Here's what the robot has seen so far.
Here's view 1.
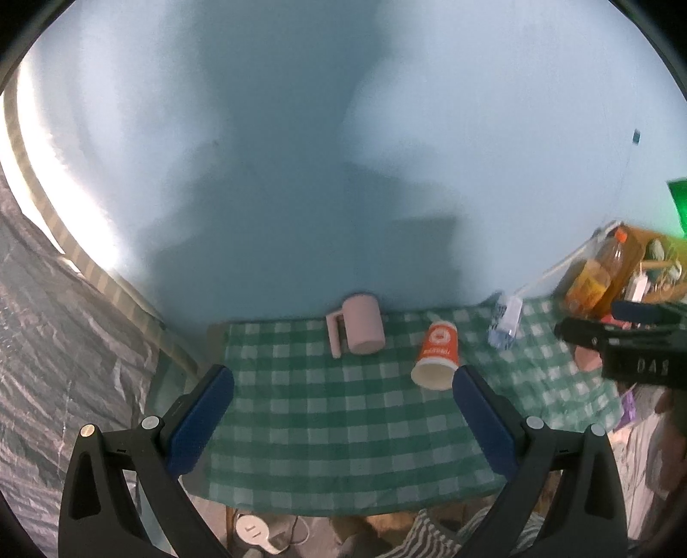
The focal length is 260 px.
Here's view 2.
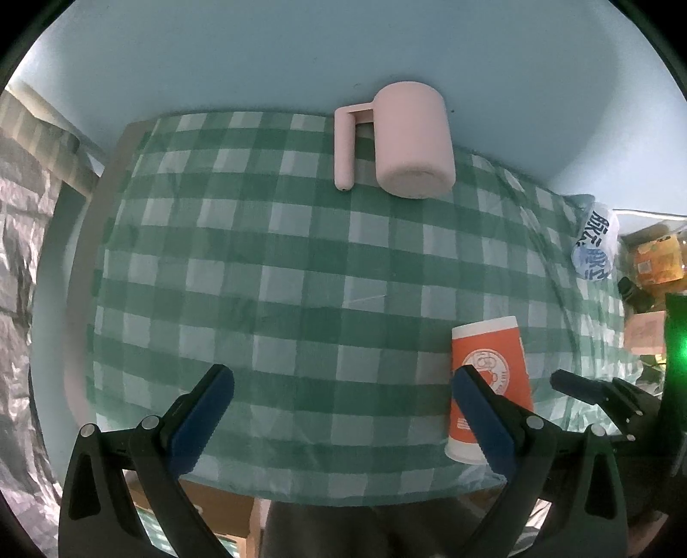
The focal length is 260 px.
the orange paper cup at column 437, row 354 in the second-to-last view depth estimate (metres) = 0.411
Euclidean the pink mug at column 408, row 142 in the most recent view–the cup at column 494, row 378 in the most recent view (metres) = 0.191
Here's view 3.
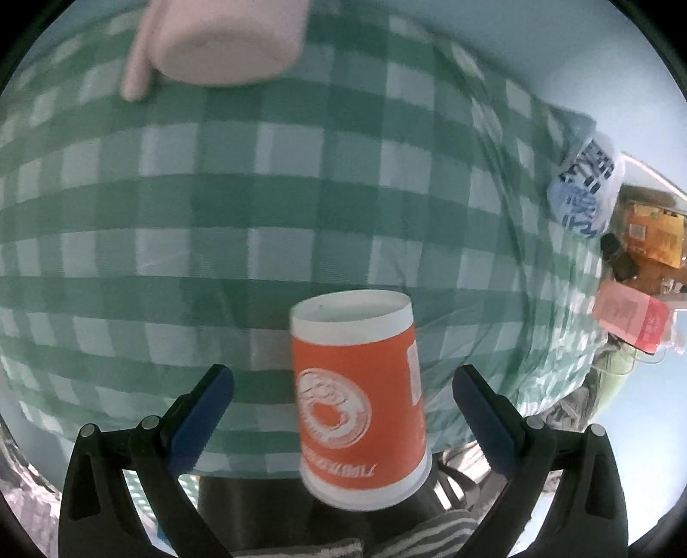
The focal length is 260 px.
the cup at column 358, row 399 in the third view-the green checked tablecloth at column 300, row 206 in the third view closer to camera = cup
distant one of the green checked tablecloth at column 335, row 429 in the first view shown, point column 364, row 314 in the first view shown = point column 364, row 314 in the first view shown
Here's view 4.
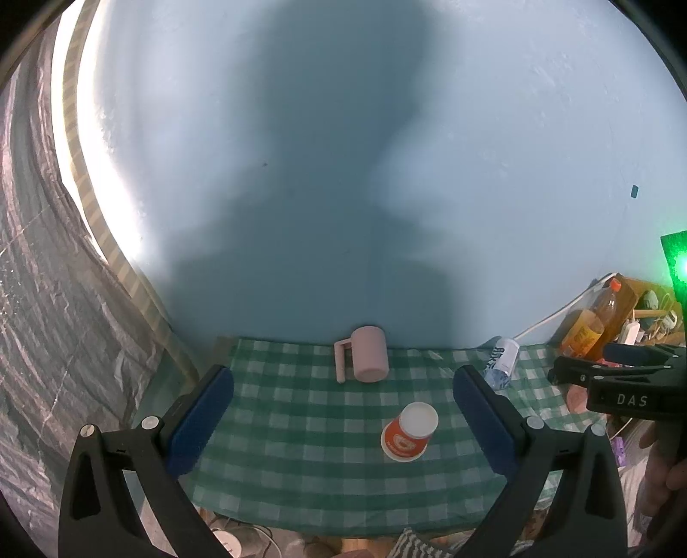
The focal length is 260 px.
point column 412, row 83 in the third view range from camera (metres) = 0.127
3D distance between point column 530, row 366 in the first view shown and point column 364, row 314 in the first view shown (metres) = 0.380
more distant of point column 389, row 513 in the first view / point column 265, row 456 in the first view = point column 265, row 456 in the first view
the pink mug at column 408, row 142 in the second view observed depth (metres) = 0.180
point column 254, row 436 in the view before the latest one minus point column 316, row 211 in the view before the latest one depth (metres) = 0.035
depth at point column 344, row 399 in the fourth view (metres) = 0.483
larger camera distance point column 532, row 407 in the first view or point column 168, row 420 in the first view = point column 532, row 407 in the first view
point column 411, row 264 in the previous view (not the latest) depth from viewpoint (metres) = 0.165
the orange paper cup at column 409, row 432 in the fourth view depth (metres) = 0.331
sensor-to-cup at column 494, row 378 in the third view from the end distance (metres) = 0.162
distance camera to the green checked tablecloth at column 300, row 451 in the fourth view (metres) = 0.398
